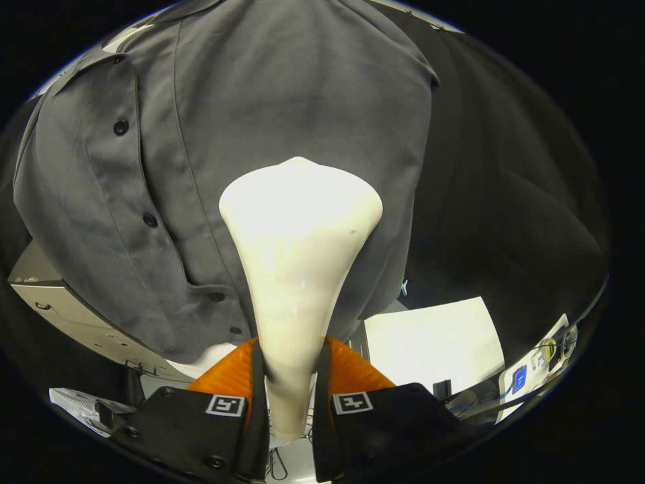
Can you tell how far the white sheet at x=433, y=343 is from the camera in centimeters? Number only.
62.4
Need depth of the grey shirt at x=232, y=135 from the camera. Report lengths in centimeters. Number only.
12.9
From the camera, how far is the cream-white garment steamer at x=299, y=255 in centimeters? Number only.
11.7
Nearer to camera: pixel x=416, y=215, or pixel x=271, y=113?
pixel x=271, y=113
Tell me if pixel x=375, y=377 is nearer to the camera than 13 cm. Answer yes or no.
yes
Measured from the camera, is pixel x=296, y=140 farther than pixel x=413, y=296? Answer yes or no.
no
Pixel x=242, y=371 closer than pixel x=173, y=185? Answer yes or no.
yes
